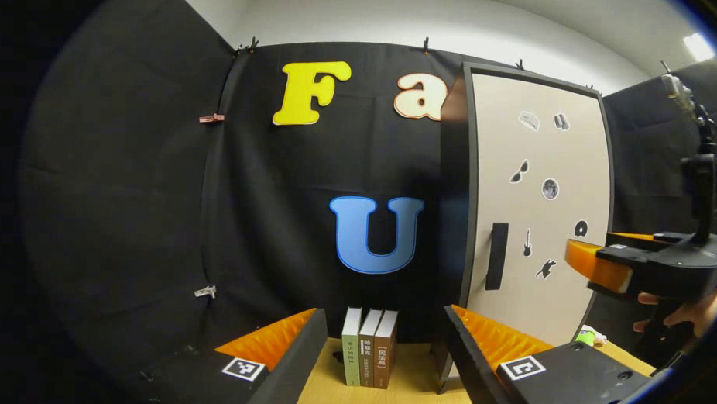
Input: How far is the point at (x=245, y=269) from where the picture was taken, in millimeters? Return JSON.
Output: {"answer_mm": 809}
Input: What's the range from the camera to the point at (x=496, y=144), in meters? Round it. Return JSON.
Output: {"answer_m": 0.40}
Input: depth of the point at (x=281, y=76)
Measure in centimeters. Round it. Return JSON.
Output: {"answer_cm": 84}
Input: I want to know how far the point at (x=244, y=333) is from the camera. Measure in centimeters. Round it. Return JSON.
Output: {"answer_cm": 79}
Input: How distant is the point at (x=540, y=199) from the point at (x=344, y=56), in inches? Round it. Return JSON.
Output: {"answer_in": 36}
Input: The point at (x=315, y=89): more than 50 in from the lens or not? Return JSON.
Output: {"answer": false}
